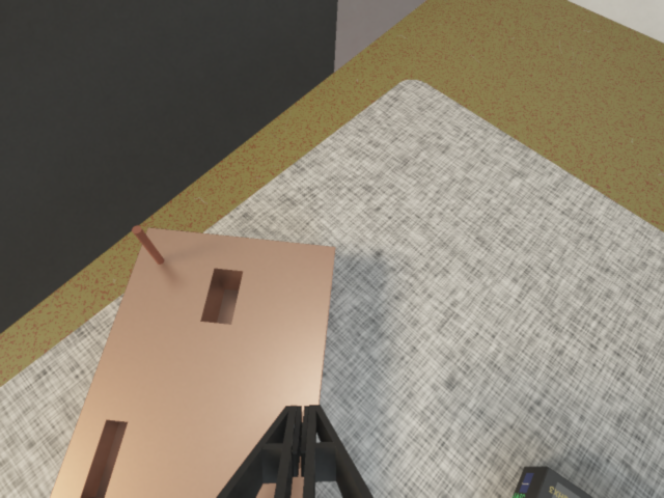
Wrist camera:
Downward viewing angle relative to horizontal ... 62 deg
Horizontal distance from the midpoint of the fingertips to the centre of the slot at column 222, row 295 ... 77 millimeters
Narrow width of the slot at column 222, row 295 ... 16 millimeters
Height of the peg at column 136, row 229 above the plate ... 33 millimeters
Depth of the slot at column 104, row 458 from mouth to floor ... 14 millimeters
